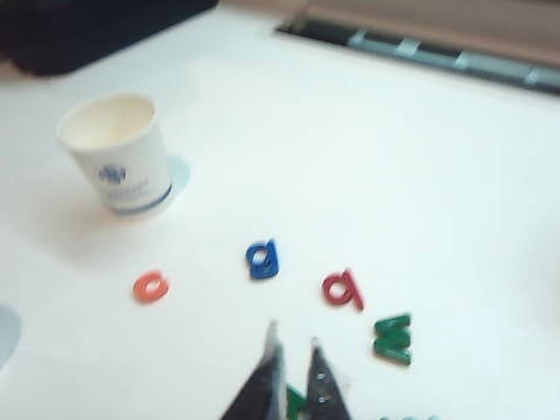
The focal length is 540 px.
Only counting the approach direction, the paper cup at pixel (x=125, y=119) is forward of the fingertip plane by 320 mm.
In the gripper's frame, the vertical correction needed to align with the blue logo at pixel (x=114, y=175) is 146 mm down.
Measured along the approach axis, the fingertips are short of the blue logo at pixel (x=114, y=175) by 263 mm.
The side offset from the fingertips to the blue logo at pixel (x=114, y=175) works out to 166 mm to the left.
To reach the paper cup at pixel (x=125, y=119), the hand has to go left.
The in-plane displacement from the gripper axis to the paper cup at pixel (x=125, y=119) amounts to 175 mm to the left and 131 mm down.
